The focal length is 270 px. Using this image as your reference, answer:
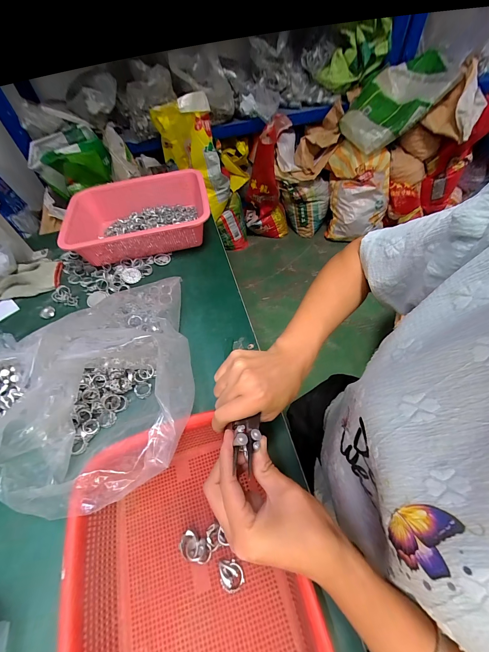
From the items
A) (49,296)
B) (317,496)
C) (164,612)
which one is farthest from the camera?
(49,296)

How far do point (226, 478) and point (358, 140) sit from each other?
167.2 centimetres

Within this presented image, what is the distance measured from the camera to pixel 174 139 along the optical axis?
1353mm

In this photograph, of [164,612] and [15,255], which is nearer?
[164,612]

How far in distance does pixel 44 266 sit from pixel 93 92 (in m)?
0.989

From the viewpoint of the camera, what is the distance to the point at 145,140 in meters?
1.382

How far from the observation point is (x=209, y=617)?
10.71 inches

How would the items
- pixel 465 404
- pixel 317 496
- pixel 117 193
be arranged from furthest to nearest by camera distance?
pixel 117 193
pixel 317 496
pixel 465 404

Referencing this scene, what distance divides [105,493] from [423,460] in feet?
0.960

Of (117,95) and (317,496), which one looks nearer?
(317,496)

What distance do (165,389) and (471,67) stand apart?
6.128 feet

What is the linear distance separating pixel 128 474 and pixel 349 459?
0.230m

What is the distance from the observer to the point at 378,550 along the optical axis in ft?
0.920

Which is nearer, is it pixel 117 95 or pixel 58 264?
pixel 58 264

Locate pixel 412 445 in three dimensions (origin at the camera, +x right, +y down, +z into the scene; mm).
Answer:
(118, 84, 190)

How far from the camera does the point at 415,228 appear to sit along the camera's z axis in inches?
11.69

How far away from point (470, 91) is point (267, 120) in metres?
0.954

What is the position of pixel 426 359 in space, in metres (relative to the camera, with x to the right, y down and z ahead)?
(0.134, 0.025, 0.200)

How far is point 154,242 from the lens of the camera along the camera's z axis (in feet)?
1.847

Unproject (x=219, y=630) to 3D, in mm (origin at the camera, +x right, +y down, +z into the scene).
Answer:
(-24, 300, 267)

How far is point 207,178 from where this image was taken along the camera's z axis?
143.6cm

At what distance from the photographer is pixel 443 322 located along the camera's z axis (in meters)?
0.208

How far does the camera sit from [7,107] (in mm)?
1126
